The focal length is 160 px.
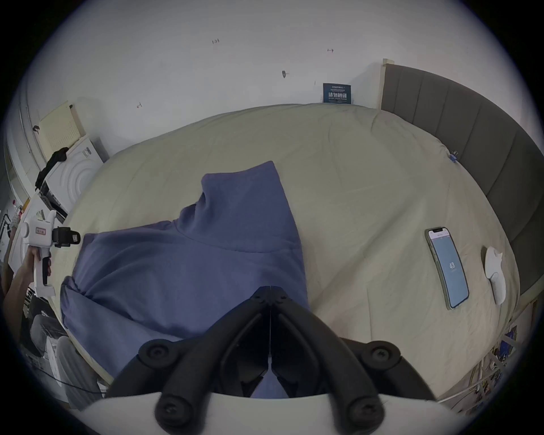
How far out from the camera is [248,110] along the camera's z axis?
0.72 metres

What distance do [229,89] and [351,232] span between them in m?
0.97

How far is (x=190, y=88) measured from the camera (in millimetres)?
665

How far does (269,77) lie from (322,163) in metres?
0.75

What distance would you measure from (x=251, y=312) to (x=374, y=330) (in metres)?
0.17

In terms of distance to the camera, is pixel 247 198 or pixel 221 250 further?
pixel 247 198

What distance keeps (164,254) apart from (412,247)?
1.249 ft

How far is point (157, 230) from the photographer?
226mm

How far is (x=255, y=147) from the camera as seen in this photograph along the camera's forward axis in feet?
1.30

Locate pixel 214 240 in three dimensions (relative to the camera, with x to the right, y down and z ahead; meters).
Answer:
(-0.081, 0.032, 0.216)

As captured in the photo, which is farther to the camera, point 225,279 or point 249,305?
point 225,279

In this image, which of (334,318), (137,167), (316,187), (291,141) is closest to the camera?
(334,318)

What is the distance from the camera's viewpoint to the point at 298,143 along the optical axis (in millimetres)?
386

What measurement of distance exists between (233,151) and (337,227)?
0.33m

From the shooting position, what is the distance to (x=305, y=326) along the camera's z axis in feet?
0.20

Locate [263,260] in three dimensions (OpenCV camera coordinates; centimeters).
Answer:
(-1.0, 5.1, 18.8)

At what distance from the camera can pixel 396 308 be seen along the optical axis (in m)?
0.14

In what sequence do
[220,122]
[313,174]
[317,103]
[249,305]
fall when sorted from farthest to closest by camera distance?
[317,103] → [220,122] → [313,174] → [249,305]

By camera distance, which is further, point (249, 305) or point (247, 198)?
point (247, 198)

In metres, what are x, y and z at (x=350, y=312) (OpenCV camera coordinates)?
(0.092, 0.110, 0.152)

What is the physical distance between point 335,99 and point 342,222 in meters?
0.92

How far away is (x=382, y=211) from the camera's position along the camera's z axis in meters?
0.23

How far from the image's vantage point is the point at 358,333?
13.5cm
